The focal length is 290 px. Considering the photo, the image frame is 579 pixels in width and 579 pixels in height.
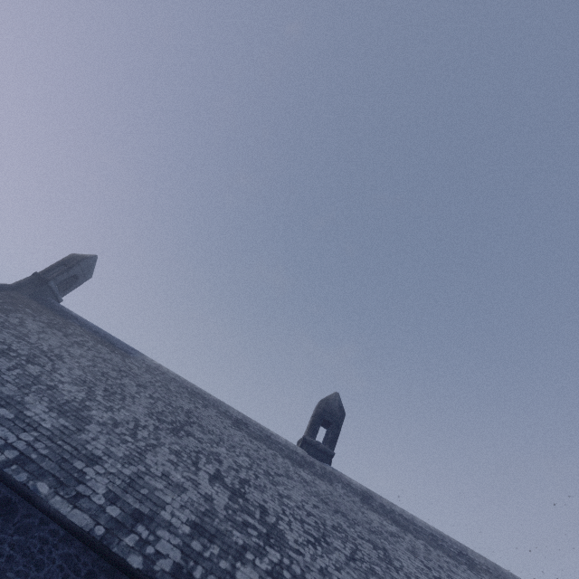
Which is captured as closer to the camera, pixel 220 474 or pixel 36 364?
pixel 220 474

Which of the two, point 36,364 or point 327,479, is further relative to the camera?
point 327,479

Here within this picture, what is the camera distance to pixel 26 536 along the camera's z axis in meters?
6.78

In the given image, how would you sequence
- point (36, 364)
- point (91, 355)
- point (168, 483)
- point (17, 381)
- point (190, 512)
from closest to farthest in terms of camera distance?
point (190, 512)
point (168, 483)
point (17, 381)
point (36, 364)
point (91, 355)

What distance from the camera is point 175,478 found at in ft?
31.5

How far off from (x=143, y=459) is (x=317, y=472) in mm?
8457

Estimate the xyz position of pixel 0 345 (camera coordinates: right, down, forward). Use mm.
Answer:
(-11693, 2251, 11711)

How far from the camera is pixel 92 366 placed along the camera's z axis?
13.3 metres

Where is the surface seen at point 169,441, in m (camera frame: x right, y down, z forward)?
(-4.61, 5.83, 11.14)

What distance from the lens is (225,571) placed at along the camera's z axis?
7.57 metres

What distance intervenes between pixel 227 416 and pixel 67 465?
7672mm

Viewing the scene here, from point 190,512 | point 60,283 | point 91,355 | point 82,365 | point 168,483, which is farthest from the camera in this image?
point 60,283

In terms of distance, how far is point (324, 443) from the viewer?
15.9m

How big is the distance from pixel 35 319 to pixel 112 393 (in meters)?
6.72

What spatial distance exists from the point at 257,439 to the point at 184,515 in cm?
622

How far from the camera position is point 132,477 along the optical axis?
29.1 ft

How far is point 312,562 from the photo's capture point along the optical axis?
9.15m

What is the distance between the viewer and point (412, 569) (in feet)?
36.1

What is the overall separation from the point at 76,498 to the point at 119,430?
295 centimetres

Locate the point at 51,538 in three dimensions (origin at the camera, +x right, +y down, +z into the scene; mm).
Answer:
(-5632, 5889, 6840)

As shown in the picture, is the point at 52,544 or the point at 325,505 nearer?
the point at 52,544

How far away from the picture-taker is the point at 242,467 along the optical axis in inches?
465

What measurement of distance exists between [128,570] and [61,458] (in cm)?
373
